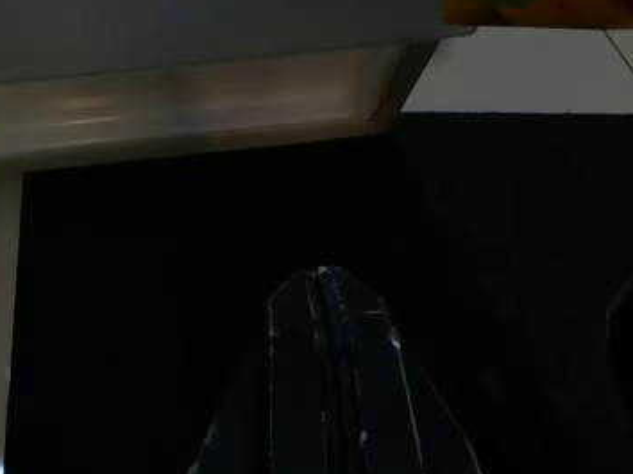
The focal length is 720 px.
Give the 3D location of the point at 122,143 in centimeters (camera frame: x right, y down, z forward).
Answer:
(-17.4, -8.4, 62.7)

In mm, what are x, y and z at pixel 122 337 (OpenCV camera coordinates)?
(-165, 84, 597)

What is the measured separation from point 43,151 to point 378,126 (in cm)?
31.3

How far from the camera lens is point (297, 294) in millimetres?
99

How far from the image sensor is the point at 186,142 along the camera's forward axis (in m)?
0.649

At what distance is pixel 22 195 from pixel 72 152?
0.060m

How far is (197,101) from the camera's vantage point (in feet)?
2.124

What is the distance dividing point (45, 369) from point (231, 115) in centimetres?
27.5

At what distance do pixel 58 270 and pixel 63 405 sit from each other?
11.4 cm

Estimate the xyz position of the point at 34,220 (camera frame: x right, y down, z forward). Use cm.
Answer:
(-25.0, -1.4, 61.5)

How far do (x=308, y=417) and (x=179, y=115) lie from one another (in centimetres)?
59.2

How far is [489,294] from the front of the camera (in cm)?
67.1

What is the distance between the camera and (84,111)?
618 millimetres

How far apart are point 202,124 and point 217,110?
0.069 feet

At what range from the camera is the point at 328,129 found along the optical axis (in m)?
0.682

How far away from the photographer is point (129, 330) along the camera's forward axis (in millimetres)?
599

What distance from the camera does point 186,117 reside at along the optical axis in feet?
2.108

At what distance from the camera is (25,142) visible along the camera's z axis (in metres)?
0.608
